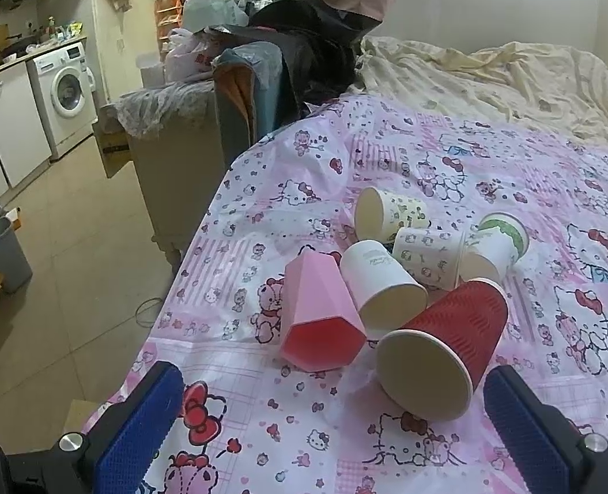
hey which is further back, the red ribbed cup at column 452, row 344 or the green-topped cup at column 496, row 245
My answer is the green-topped cup.
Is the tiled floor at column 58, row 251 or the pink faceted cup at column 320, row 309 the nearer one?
That's the pink faceted cup.
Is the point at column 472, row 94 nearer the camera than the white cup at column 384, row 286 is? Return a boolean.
False
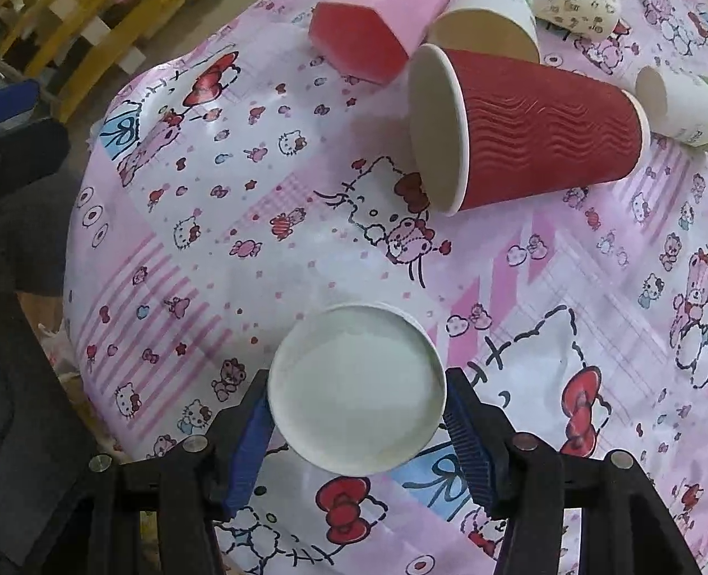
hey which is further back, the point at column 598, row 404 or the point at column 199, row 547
My answer is the point at column 598, row 404.
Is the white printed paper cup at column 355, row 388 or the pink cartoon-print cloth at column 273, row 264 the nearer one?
That's the white printed paper cup.
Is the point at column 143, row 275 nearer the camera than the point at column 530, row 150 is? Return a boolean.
False
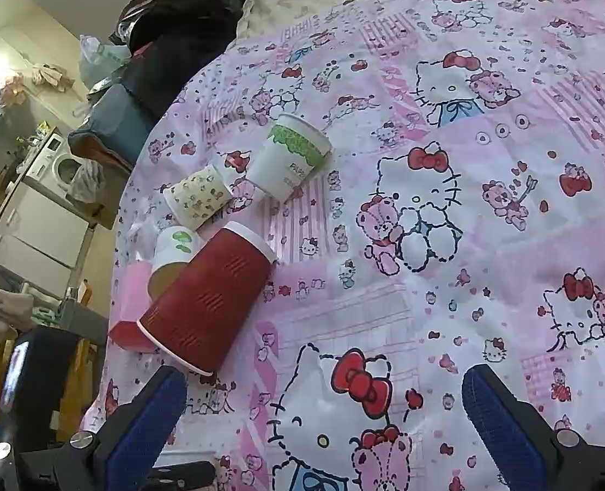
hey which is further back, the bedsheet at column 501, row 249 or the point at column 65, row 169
My answer is the point at column 65, row 169.
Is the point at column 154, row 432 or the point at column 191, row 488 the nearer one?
That's the point at column 154, row 432.
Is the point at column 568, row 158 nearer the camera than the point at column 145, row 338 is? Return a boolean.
True
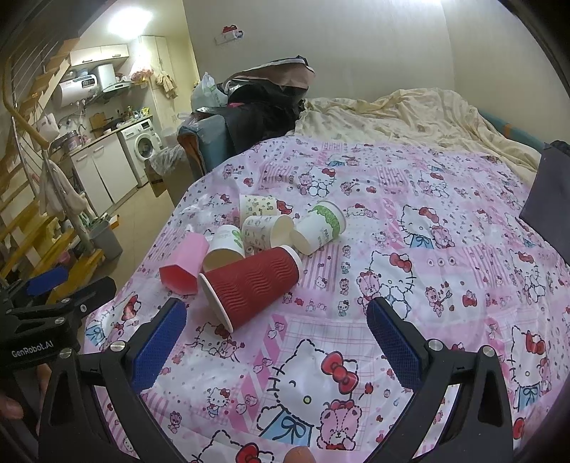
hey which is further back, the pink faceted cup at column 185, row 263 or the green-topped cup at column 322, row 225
My answer is the green-topped cup.
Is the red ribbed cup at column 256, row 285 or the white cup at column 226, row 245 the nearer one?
That's the red ribbed cup.
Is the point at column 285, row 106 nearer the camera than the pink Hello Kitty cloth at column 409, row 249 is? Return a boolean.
False
